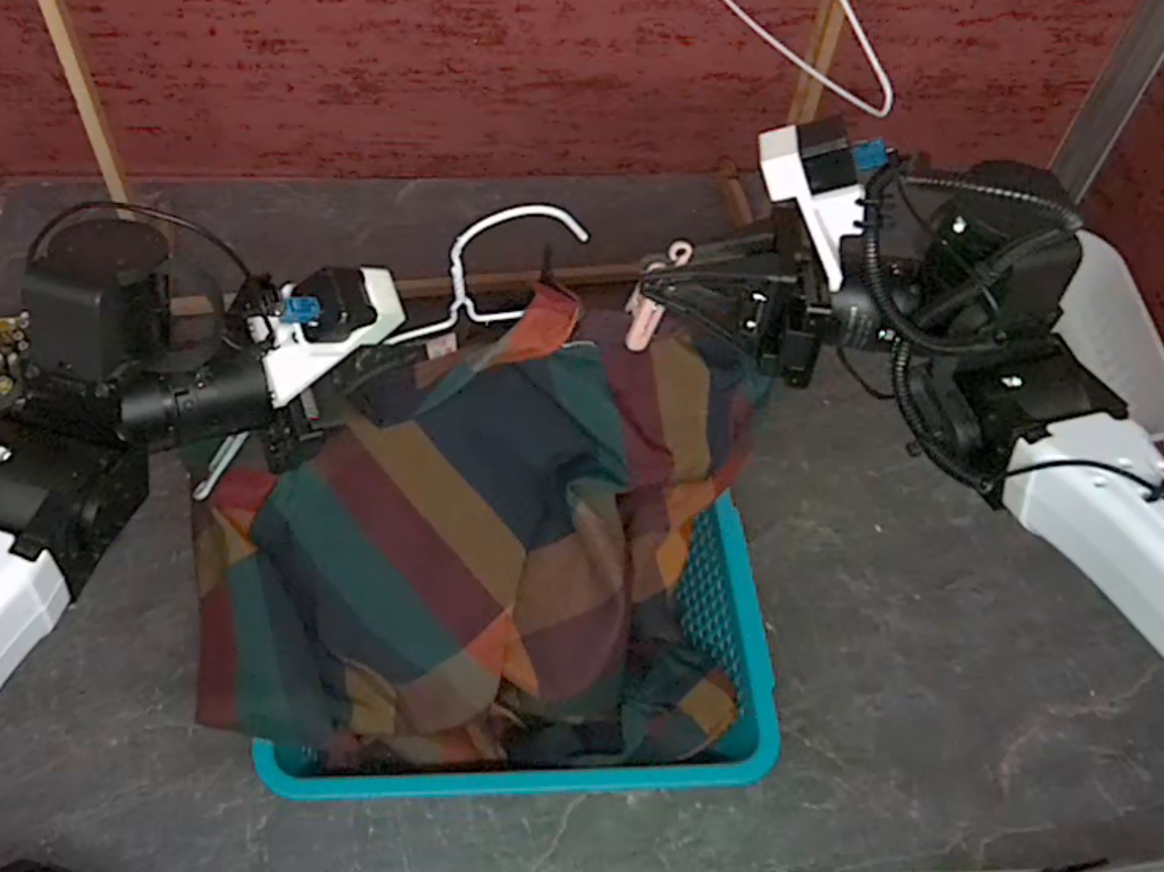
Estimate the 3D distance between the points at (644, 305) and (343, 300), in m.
0.217
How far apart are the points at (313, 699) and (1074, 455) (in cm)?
44.9
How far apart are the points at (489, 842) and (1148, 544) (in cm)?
50.5
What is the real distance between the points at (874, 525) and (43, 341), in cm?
72.8
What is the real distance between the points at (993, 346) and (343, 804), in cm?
55.1
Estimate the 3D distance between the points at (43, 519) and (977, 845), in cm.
70.4
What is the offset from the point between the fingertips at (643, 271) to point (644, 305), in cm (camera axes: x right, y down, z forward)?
0.2, 2.0, 0.7
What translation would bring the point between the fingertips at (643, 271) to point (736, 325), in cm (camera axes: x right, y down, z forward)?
5.3, 3.2, -1.1
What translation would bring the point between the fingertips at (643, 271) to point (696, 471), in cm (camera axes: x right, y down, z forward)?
4.2, 12.7, 4.6
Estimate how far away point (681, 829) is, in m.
0.827
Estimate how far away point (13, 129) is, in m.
1.220
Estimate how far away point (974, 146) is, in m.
1.224
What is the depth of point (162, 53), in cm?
113.4
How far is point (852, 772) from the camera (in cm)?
85.7
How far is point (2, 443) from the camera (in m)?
0.534
